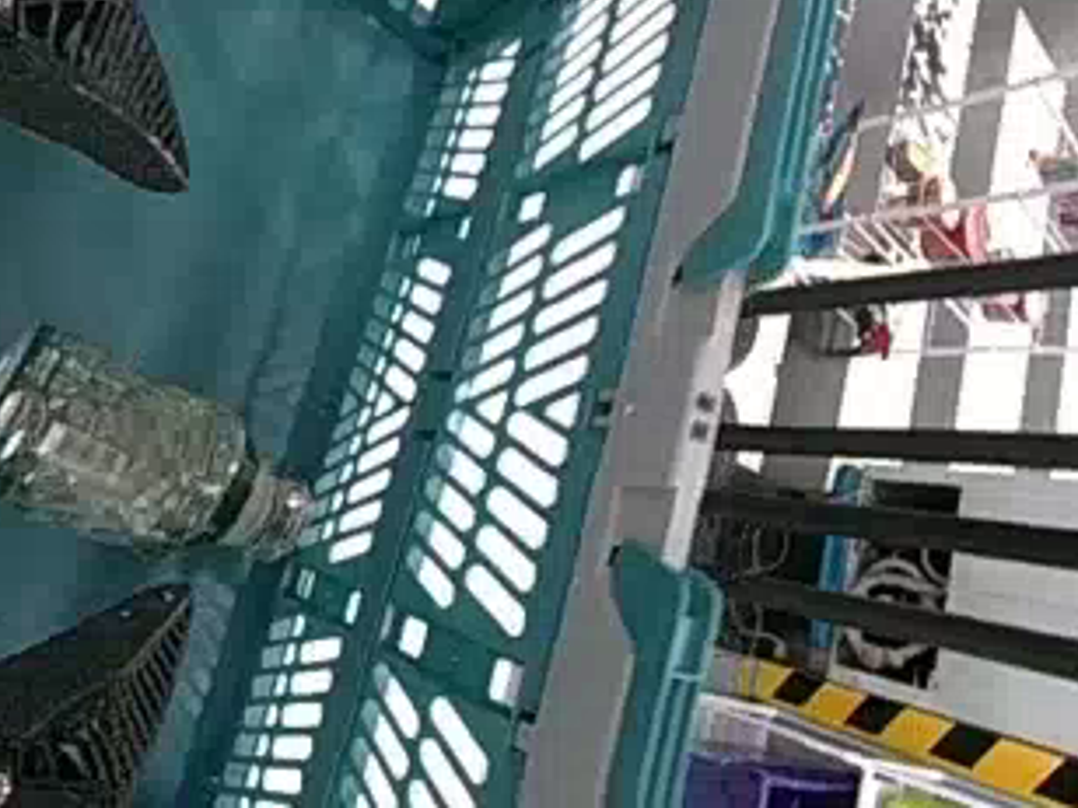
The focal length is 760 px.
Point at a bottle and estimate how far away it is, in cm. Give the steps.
Pixel: (117, 438)
Edges: (111, 534), (179, 388)
Size in pixels = sqrt((179 - 111)^2 + (534 - 388)^2) = 161 px
Physical size: about 5.9 cm
Depth = focal length * physical size / size in pixels = 760 * 5.9 / 161 = 27.9 cm
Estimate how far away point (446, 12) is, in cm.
39.2
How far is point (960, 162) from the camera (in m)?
2.736
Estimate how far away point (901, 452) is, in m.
1.389
